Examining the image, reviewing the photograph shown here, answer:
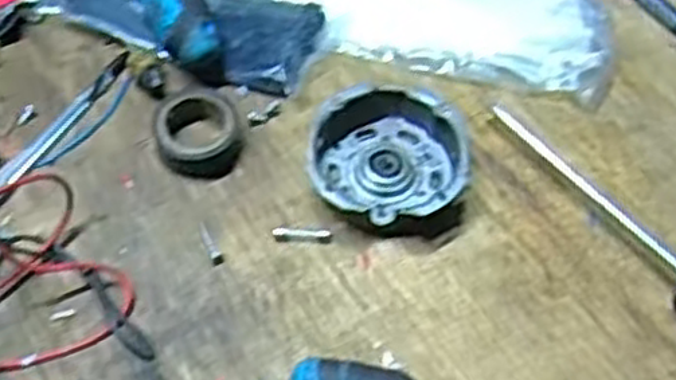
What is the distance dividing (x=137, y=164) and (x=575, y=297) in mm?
249

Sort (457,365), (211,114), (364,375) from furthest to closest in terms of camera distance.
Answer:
(211,114) → (457,365) → (364,375)

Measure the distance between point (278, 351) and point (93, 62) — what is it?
8.69 inches

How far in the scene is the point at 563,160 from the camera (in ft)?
1.70

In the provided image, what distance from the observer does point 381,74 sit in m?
0.56

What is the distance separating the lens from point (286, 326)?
48.0cm

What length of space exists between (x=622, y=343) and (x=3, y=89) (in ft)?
1.24

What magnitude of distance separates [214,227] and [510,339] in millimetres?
166

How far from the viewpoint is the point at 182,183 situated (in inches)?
20.45

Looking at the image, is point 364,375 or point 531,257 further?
point 531,257

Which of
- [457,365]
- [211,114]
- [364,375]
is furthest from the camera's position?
[211,114]

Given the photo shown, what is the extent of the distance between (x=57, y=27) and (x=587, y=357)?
368mm

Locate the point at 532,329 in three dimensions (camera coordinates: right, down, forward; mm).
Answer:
(98, 71, 484)

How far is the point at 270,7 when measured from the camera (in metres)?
0.57

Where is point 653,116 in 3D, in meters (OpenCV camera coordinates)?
(0.179, -0.042, 0.554)

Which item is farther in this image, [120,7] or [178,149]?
[120,7]

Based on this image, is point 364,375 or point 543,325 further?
point 543,325

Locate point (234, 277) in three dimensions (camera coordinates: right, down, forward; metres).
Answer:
(-0.055, 0.047, 0.492)

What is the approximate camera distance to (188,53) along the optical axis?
21.22 inches

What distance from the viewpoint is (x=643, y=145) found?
543 millimetres

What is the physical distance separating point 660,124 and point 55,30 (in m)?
0.37

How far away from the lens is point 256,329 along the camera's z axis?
1.569 ft

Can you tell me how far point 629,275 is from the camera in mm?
502
